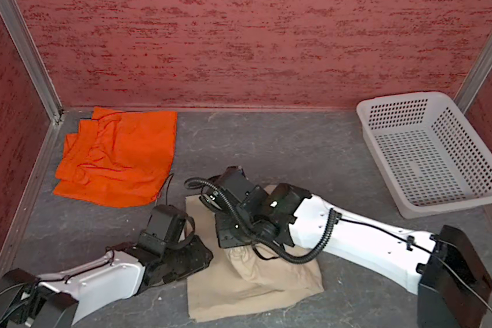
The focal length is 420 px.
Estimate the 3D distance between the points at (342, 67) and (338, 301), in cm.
60.9
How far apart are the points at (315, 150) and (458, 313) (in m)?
0.714
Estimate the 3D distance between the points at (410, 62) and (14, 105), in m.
1.043
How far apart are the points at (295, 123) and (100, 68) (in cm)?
57.0
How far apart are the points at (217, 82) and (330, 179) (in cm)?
41.5
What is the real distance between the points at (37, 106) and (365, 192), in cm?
93.8
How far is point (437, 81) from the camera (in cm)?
119.1
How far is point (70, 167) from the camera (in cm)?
105.4
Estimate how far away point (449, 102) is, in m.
1.138
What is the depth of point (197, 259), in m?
0.816
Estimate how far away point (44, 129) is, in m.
1.243
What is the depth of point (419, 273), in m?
0.474
